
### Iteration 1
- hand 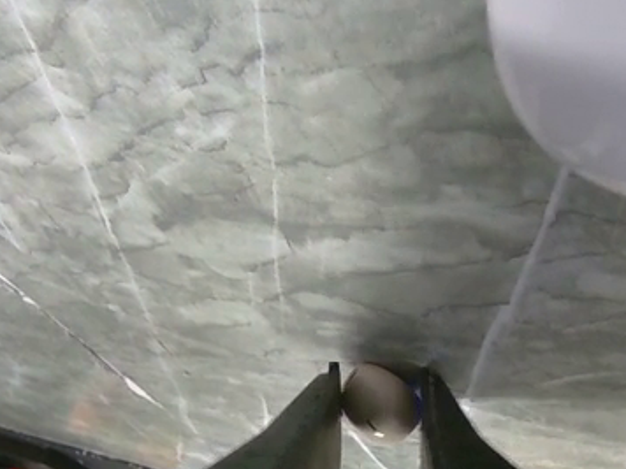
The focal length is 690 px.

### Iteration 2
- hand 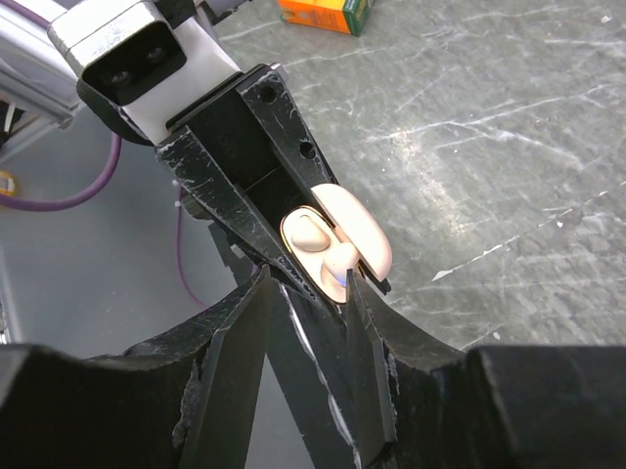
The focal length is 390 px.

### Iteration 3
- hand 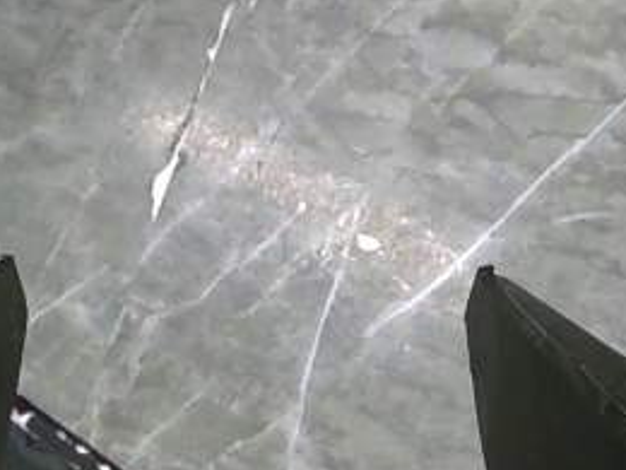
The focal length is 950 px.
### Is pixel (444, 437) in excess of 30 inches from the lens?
No

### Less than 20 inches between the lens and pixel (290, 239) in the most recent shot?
Yes

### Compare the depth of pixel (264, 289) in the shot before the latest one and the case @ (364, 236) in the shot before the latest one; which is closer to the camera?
pixel (264, 289) in the shot before the latest one

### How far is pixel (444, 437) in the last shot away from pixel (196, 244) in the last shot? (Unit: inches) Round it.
5

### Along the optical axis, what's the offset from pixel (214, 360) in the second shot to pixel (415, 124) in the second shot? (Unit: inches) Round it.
16

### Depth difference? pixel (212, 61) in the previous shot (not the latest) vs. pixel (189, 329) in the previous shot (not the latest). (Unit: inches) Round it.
4

